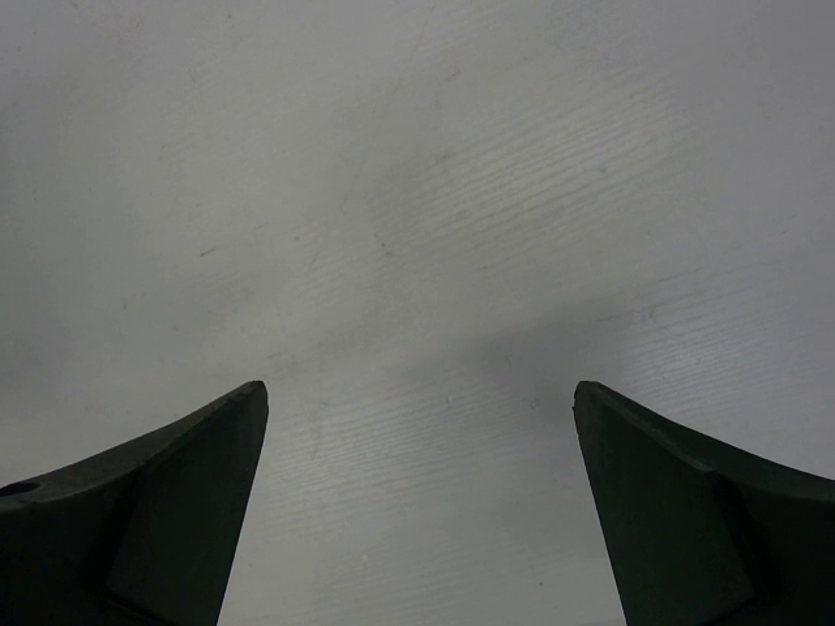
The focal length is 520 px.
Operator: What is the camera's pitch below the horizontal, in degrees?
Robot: 72
